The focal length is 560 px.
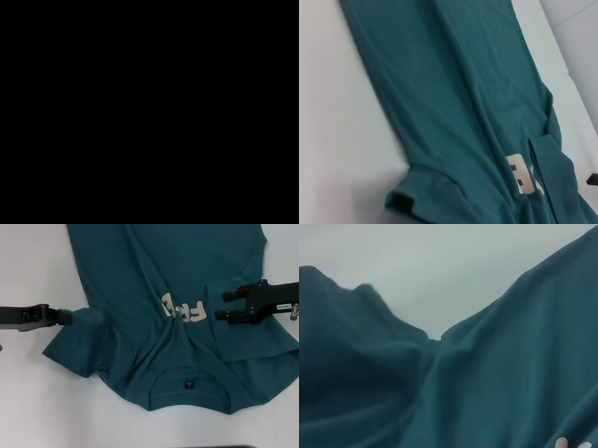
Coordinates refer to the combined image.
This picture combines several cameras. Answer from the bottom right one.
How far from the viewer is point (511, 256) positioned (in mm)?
527

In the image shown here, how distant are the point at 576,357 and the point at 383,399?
13.6cm

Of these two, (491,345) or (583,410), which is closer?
(583,410)

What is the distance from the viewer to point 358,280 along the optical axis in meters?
0.538

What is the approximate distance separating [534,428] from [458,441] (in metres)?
0.048

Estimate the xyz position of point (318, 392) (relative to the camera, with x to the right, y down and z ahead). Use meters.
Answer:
(-0.086, 0.038, 0.374)

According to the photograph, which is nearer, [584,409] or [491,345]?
[584,409]

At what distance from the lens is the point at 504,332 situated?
429 mm

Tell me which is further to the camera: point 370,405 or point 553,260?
point 553,260

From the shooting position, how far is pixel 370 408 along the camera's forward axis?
371mm

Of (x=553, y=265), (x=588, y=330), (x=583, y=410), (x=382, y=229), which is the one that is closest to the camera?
(x=583, y=410)

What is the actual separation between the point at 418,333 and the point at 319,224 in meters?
0.286

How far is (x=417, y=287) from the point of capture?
51.0 cm

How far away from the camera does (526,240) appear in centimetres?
54.6

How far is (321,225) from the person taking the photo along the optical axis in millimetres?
662

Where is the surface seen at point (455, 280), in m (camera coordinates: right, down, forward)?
(0.006, -0.050, 0.507)

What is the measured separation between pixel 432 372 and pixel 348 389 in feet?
0.192

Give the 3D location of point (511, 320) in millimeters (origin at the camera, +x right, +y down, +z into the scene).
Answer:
(50, -12, 440)

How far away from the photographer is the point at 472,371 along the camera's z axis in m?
0.396

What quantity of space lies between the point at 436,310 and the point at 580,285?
4.79 inches

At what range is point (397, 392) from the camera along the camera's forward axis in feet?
1.264

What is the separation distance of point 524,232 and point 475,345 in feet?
0.619

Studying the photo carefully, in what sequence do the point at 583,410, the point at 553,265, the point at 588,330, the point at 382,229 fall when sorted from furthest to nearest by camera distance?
1. the point at 382,229
2. the point at 553,265
3. the point at 588,330
4. the point at 583,410
